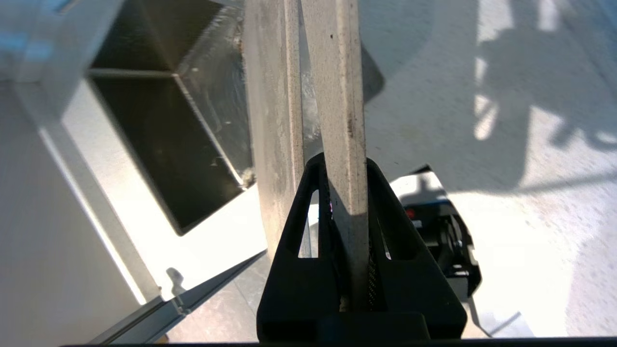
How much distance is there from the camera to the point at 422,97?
1.119 feet

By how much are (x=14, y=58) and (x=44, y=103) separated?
9.9cm

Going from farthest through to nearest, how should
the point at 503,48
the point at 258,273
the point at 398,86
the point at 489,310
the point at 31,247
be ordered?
the point at 258,273, the point at 489,310, the point at 31,247, the point at 398,86, the point at 503,48

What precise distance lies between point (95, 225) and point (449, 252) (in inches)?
38.39

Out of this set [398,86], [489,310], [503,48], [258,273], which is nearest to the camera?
[503,48]

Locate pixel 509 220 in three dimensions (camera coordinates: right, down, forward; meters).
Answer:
(0.212, 0.048, 0.328)

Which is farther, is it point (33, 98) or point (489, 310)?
point (489, 310)

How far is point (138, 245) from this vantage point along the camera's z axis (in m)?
0.698

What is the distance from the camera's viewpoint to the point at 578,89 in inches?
10.89

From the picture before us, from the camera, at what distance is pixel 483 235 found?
1.128 ft

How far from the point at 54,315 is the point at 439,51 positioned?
77.4 cm

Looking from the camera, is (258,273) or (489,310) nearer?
(489,310)

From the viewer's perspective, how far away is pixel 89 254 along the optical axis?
2.192ft

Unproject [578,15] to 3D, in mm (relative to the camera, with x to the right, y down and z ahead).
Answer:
(231, -137, 264)

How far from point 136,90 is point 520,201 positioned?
0.755 m

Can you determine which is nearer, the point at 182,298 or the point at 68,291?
the point at 68,291

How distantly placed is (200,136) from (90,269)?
0.373 metres

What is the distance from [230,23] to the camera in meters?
0.689

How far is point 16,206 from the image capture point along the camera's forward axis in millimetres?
603

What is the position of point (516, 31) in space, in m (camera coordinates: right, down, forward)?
(0.192, -0.134, 0.285)

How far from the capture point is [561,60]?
0.905 feet

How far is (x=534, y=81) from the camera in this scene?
290 mm

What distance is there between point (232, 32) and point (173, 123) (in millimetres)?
252
